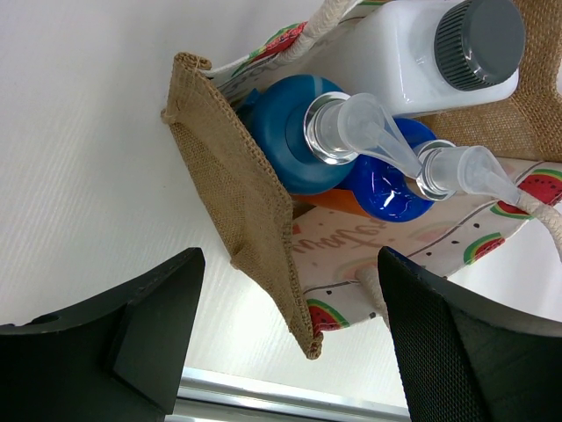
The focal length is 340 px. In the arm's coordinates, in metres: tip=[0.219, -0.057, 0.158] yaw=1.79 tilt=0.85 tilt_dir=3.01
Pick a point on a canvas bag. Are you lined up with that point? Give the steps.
Canvas bag: pixel (229, 185)
Going straight down, the gripper lands at: (287, 255)
Error right in the picture ≈ -0.008 m
Error up in the picture ≈ 0.030 m
Picture right, in the arm's axes = (cos(yaw), sin(yaw)) = (cos(1.79), sin(1.79)) = (-0.217, 0.976)
Picture up, in the arm's axes = (-sin(yaw), cos(yaw)) = (-0.976, -0.217)
Move = error right * picture right + error up * picture up = -0.008 * (-0.217, 0.976) + 0.030 * (-0.976, -0.217) = (-0.028, -0.014) m
Target = tip + move = (0.219, -0.057) + (-0.028, -0.014) = (0.191, -0.071) m
Distance to move = sqrt((-0.028)^2 + (-0.014)^2) = 0.031 m
Lined up (within 0.02 m)? 0.031 >= 0.02, so no
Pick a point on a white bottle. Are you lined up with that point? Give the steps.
White bottle: pixel (434, 56)
Going straight down, the gripper lands at: (287, 255)
Error right in the picture ≈ 0.060 m
Error up in the picture ≈ 0.084 m
Picture right, in the arm's axes = (cos(yaw), sin(yaw)) = (cos(1.79), sin(1.79)) = (-0.217, 0.976)
Picture up, in the arm's axes = (-sin(yaw), cos(yaw)) = (-0.976, -0.217)
Move = error right * picture right + error up * picture up = 0.060 * (-0.217, 0.976) + 0.084 * (-0.976, -0.217) = (-0.095, 0.040) m
Target = tip + move = (0.219, -0.057) + (-0.095, 0.040) = (0.124, -0.017) m
Distance to move = sqrt((-0.095)^2 + 0.040^2) = 0.103 m
Lined up (within 0.02 m)? 0.103 >= 0.02, so no
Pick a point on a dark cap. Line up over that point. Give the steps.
Dark cap: pixel (480, 34)
Going straight down, the gripper lands at: (287, 255)
Error right in the picture ≈ 0.065 m
Error up in the picture ≈ 0.087 m
Picture right, in the arm's axes = (cos(yaw), sin(yaw)) = (cos(1.79), sin(1.79)) = (-0.217, 0.976)
Picture up, in the arm's axes = (-sin(yaw), cos(yaw)) = (-0.976, -0.217)
Move = error right * picture right + error up * picture up = 0.065 * (-0.217, 0.976) + 0.087 * (-0.976, -0.217) = (-0.099, 0.045) m
Target = tip + move = (0.219, -0.057) + (-0.099, 0.045) = (0.120, -0.012) m
Distance to move = sqrt((-0.099)^2 + 0.045^2) = 0.109 m
Lined up before the move (within 0.02 m)? 0.109 >= 0.02, so no
